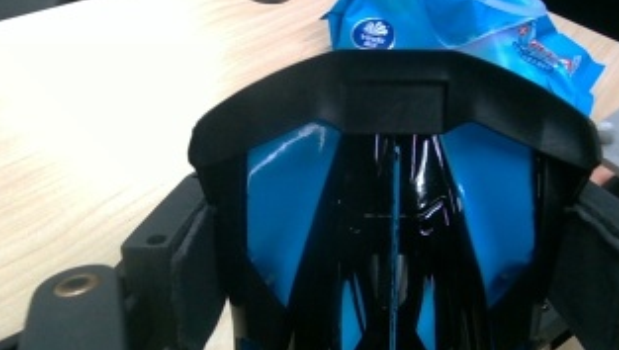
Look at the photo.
The vector from the glossy black-and-blue toy car at pixel (394, 222) to the surface at (101, 238) has a length of two hundred nine millimetres.
The glossy black-and-blue toy car at pixel (394, 222) sits seventy-four millimetres from the camera.
Of the pair the surface at (236, 80) and the surface at (291, 123), the one farther out is the surface at (236, 80).
The surface at (301, 72) and the surface at (52, 44) are three hundred sixty-one millimetres apart.
The distance between the camera and the surface at (301, 72) comes out to seventy-one millimetres.
Given the surface at (341, 95) and the surface at (52, 44), the farther one from the lens is the surface at (52, 44).
In camera coordinates, the surface at (418, 18) has a depth of three hundred twenty-five millimetres.
As the crow flies, the surface at (418, 18) to the surface at (341, 95) is two hundred eighty-nine millimetres.
